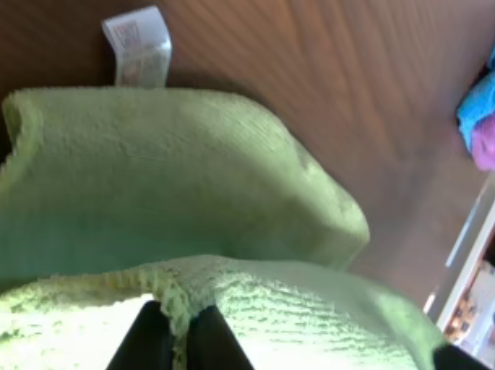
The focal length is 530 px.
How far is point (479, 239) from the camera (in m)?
1.048
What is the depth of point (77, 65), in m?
0.153
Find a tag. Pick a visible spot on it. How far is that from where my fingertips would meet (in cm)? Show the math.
Where the fingertips would meet: at (165, 324), depth ≈ 9.5 cm
Tag: at (137, 30), depth ≈ 16.5 cm
Ahead = object depth − fingertip depth = 16.5 − 9.5 = 7.0 cm
Right of the fingertips ≈ -0.9 cm
Down from the fingertips ≈ -6.7 cm
Distance = √(ahead² + right² + down²) = √(7.0² + (-0.9)² + (-6.7)²) = 9.7 cm
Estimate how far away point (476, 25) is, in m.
0.461
